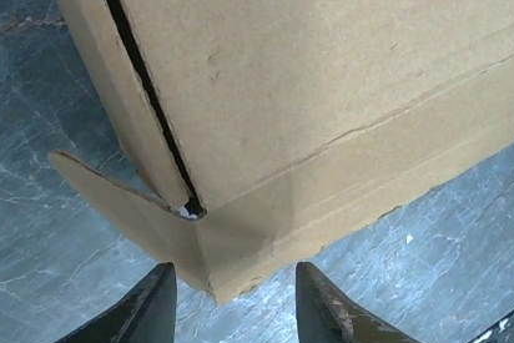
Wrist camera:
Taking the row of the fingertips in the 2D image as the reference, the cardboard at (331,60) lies above it.
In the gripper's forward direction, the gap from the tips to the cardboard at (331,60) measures 2.6 centimeters.
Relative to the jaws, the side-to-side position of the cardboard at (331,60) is 2.6 centimeters right.
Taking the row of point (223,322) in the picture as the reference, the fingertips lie above it.
